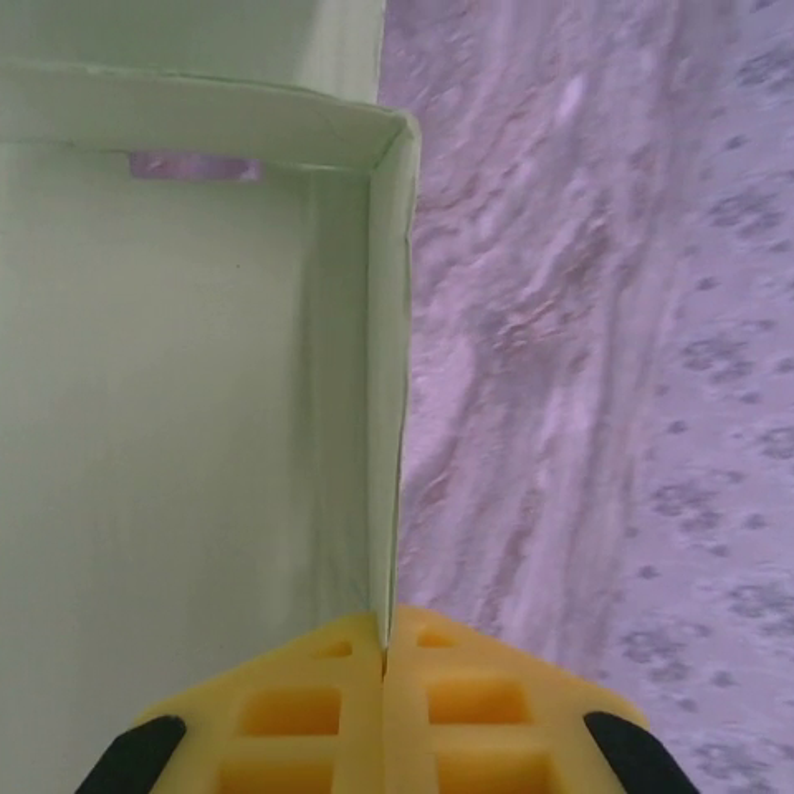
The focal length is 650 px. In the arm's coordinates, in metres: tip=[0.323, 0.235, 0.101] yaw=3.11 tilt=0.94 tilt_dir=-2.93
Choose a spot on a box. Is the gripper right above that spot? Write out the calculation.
Box: pixel (20, 513)
Spot straight below the gripper: (75, 506)
Offset right in the picture: about -0.011 m
Offset up in the picture: about 0.002 m
Picture right, in the arm's axes = (cos(yaw), sin(yaw)) = (cos(3.11), sin(3.11)) = (-1.000, 0.032)
Picture up, in the arm's axes = (-sin(yaw), cos(yaw)) = (-0.032, -1.000)
Move = offset right * picture right + offset up * picture up = -0.011 * (-1.000, 0.032) + 0.002 * (-0.032, -1.000) = (0.011, -0.002) m
New position = tip + move = (0.323, 0.235) + (0.011, -0.002) = (0.334, 0.233) m
Distance to move = sqrt(0.011^2 + (-0.002)^2) = 0.011 m
Lined up (within 0.02 m)? 0.011 < 0.02, so yes
